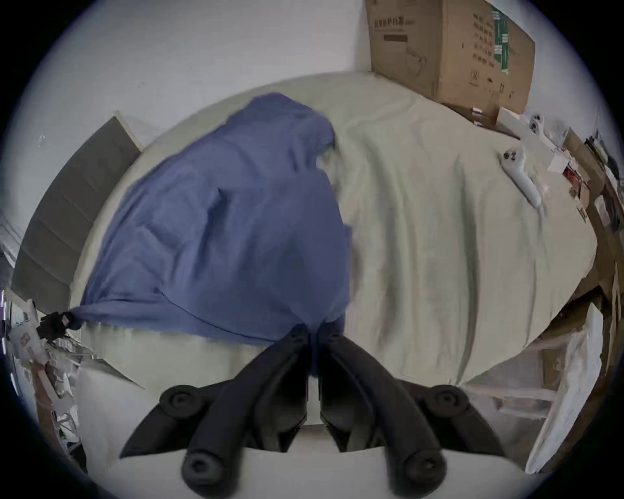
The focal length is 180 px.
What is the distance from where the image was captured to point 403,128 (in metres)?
0.26

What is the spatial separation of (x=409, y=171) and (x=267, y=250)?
20.2cm

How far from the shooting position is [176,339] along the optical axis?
0.488ft

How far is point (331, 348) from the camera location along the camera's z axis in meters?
0.08

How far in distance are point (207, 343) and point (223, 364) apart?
27 mm

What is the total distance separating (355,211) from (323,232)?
1.87 inches

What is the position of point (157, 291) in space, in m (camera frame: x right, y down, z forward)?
(-0.196, 0.053, 0.177)

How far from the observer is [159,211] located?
0.25 m

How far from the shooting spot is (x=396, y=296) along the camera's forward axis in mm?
140

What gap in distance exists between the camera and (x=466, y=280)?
0.13 meters

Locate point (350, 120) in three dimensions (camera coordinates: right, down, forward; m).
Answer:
(0.074, -0.249, 0.294)

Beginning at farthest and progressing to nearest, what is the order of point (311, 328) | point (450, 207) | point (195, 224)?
point (195, 224)
point (450, 207)
point (311, 328)

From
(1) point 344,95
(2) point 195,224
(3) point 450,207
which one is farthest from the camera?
(1) point 344,95

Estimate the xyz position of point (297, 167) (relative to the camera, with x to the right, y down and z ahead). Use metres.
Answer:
(-0.018, -0.104, 0.217)

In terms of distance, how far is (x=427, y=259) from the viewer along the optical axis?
0.490 feet

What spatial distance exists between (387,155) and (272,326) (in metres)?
0.25

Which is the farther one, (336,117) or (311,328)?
(336,117)

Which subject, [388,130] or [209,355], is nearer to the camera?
[209,355]

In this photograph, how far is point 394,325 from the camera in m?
0.13

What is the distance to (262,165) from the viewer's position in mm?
230

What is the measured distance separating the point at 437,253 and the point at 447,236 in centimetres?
2.6

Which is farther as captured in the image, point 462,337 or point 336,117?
point 336,117

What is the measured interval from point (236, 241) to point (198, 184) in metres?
0.16
